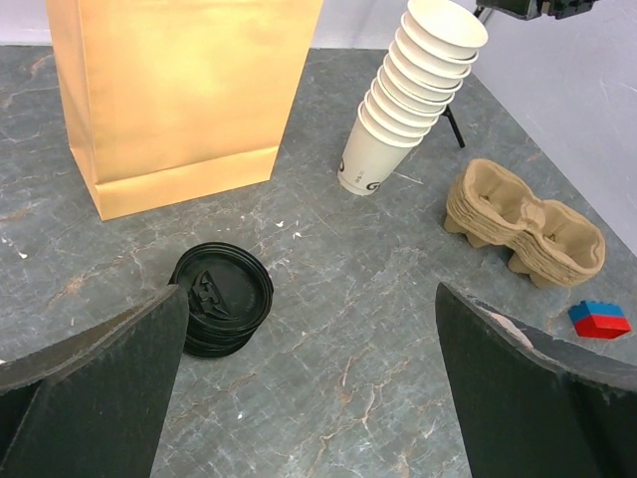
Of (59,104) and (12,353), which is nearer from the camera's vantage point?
(12,353)

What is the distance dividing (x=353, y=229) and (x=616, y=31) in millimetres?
605

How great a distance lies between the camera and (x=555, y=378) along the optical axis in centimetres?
7.5

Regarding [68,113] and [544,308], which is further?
[544,308]

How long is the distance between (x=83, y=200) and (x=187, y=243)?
12.0 cm

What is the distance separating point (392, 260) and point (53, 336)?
0.381 meters

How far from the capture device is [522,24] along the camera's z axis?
2.857 feet

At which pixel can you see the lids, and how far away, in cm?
(235,290), 39.9 cm

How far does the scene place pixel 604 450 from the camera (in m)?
0.063

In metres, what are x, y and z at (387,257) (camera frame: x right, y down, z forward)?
(0.089, 0.024, 0.556)

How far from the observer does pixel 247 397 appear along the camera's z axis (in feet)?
1.314

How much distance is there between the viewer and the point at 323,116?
67.8 centimetres

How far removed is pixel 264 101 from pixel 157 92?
11.7 cm

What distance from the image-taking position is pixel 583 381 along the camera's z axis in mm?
68

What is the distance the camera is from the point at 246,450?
376 millimetres

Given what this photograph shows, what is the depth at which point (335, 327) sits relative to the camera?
18.63 inches

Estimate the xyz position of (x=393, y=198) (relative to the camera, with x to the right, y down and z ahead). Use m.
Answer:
(0.108, -0.058, 0.623)

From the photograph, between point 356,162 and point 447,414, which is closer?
point 447,414
